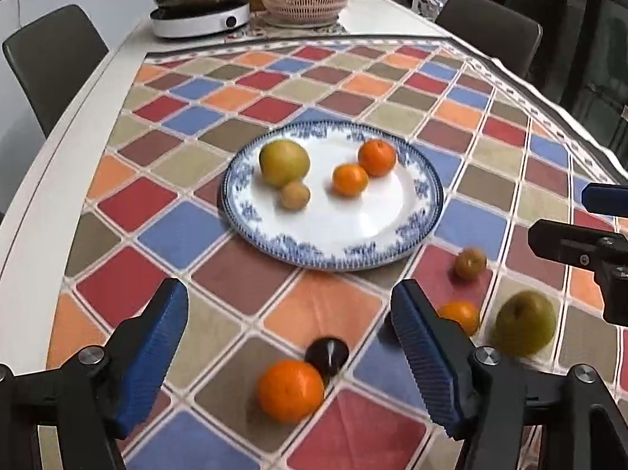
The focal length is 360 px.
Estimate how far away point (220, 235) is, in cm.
32.1
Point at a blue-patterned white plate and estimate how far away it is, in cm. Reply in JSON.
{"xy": [340, 233], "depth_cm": 31.4}
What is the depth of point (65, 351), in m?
0.225
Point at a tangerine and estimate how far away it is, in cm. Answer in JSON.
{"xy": [291, 385], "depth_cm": 18.6}
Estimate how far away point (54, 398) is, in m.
0.061
